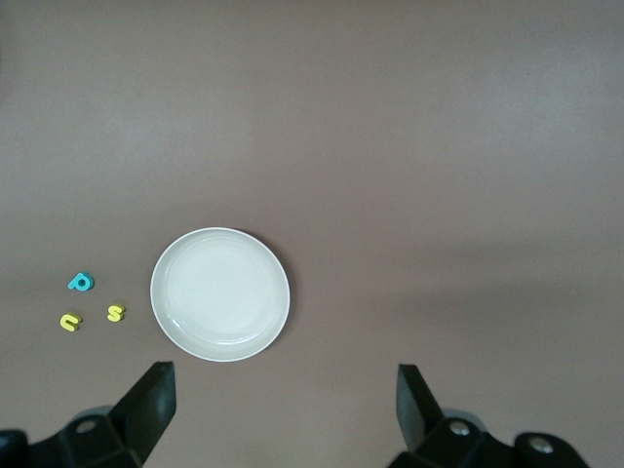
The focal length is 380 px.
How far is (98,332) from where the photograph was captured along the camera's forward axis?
57.1 cm

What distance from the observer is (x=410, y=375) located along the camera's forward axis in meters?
0.134

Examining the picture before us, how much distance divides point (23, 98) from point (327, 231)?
0.459 metres

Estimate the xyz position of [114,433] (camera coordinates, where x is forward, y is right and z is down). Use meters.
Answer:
(0.107, -0.057, 0.057)

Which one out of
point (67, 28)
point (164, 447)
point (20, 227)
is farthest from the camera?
point (164, 447)

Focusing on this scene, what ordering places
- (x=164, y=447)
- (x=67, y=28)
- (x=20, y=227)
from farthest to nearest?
(x=164, y=447)
(x=20, y=227)
(x=67, y=28)

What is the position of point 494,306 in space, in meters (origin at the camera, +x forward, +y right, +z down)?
(0.552, 0.265, 0.105)

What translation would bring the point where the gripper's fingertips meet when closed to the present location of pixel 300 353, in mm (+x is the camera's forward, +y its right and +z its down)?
(406, -10, 119)

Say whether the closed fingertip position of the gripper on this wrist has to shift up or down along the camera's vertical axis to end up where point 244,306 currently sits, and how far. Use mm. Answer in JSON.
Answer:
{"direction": "down", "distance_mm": 45}

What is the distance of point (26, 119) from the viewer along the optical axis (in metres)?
0.521

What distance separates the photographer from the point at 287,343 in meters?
0.568

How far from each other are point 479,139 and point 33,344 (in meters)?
0.726

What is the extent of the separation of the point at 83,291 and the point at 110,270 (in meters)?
0.054

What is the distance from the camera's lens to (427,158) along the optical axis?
51.9 centimetres

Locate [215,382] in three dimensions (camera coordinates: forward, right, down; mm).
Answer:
(581, -152, 228)

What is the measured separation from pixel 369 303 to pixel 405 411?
1.394ft

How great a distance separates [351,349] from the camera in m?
0.567

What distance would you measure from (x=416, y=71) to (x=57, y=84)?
0.490 meters

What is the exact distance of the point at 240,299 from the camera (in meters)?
0.553

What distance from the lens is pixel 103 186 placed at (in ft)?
1.753

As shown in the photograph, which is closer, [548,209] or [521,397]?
[548,209]

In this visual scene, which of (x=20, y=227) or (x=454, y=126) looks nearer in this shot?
(x=454, y=126)

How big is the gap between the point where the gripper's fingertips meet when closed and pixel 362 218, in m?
0.388

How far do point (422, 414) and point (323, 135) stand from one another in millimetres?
447

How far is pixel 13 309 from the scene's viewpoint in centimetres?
56.7

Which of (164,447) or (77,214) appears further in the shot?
(164,447)

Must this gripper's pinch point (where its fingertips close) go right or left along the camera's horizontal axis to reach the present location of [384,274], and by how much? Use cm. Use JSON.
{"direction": "right", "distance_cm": 11.2}
